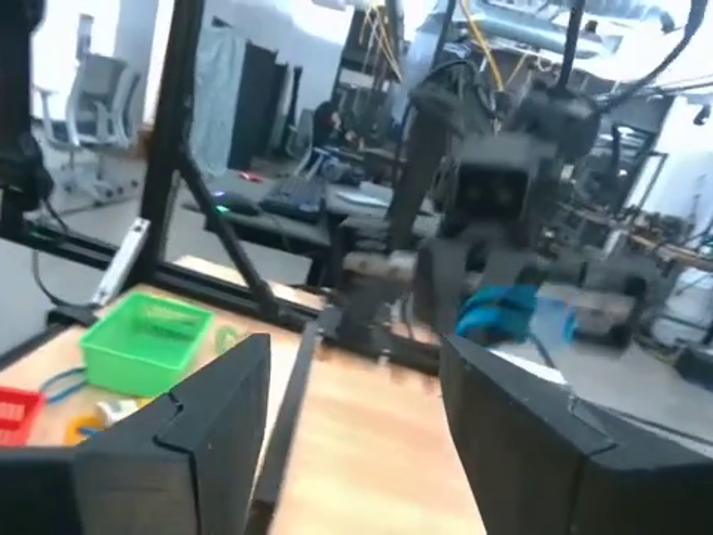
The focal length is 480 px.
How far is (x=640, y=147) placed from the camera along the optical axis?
4606 millimetres

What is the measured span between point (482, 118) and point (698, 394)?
12.782 feet

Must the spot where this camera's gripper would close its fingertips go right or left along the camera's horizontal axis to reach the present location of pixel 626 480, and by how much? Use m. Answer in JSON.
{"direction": "right", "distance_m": 0.027}

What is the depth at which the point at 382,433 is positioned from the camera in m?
0.338

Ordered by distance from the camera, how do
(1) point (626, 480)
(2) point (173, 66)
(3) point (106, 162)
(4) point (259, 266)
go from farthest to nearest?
(3) point (106, 162) > (4) point (259, 266) > (2) point (173, 66) > (1) point (626, 480)

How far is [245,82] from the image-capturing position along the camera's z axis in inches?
191.31

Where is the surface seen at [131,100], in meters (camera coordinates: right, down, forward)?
(-1.748, -1.296, 3.599)

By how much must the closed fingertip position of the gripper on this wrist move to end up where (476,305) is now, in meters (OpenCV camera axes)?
(0.064, 0.002, 0.163)

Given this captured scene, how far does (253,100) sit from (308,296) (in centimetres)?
450.4

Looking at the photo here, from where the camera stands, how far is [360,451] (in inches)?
12.24

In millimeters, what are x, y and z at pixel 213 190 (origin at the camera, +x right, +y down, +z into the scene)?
(-347, -184, 1139)

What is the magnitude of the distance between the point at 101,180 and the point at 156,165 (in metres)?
3.626

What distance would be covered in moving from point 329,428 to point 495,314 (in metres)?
0.137

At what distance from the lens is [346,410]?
351mm

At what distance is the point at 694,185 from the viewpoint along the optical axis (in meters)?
4.339

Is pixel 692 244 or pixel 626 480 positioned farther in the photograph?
pixel 692 244

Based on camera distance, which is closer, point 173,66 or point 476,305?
point 476,305

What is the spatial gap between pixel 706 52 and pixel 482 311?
522.2 cm

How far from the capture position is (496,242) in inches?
11.78

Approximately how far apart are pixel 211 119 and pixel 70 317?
15.466 feet

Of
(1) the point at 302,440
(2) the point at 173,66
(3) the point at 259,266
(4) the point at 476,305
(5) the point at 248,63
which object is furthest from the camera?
(5) the point at 248,63

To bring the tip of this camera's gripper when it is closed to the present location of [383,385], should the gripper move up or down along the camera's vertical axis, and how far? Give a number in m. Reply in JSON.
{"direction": "down", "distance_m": 0.079}

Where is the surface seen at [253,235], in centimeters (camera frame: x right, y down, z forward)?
(-23.9, -7.3, 109.1)

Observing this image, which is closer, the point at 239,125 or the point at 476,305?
the point at 476,305

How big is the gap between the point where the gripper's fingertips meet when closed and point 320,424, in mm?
234

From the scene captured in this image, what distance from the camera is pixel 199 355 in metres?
0.618

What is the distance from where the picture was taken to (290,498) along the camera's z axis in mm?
254
